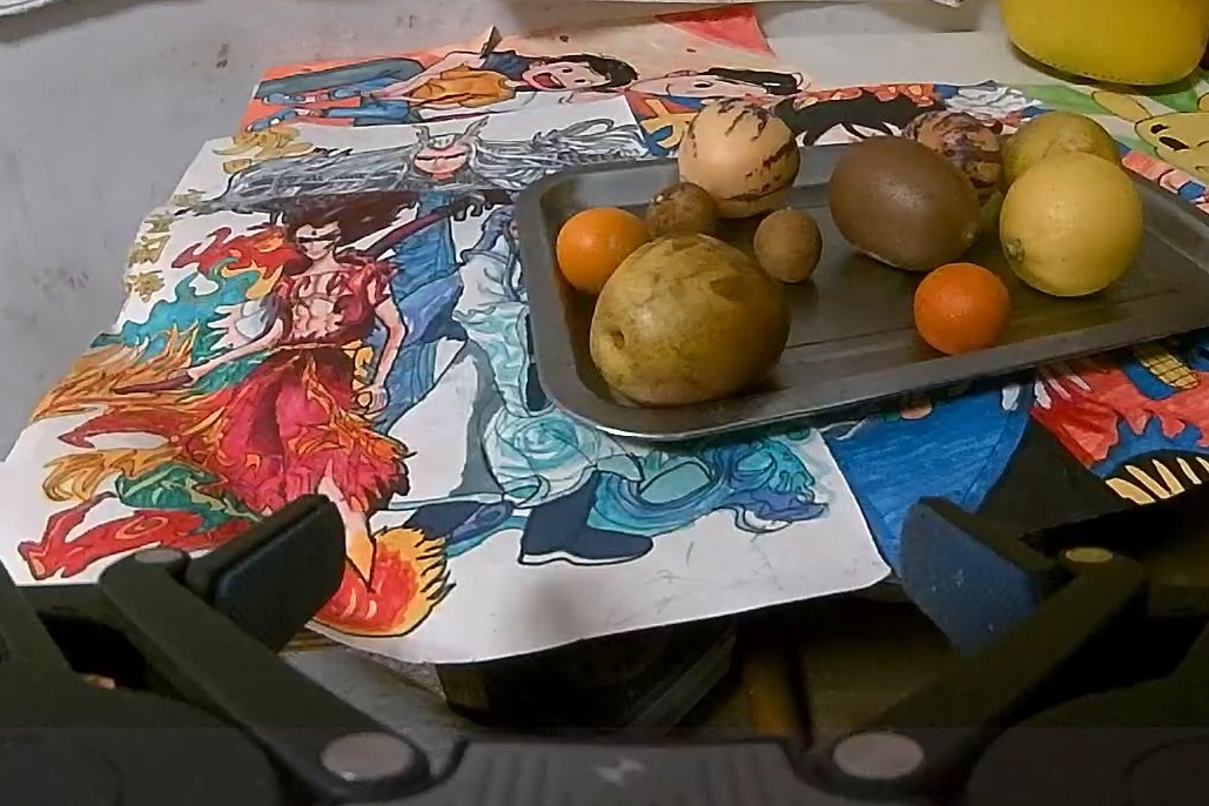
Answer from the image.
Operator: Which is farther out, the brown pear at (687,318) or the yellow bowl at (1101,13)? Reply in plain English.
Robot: It would be the yellow bowl.
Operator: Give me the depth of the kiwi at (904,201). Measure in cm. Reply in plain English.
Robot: Depth: 31.9 centimeters.
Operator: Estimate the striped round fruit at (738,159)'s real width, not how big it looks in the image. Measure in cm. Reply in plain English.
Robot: Roughly 5.3 centimeters.
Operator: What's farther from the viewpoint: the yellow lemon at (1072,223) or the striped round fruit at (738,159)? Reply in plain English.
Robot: The striped round fruit, by depth.
